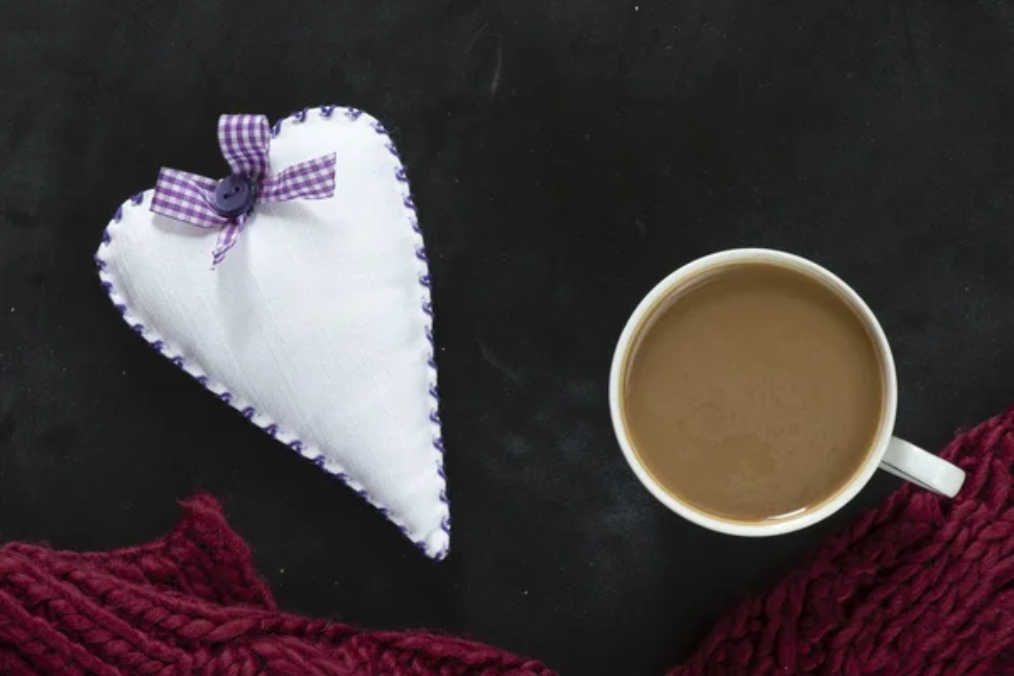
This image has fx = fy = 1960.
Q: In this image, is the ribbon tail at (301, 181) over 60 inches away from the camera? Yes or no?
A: no
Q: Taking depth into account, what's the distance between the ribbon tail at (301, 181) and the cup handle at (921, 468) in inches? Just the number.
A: 8.6
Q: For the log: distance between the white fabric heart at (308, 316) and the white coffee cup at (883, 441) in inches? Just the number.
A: 7.4
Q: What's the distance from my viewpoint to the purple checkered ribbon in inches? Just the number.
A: 25.6
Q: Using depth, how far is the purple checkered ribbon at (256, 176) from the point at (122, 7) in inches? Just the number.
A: 3.1
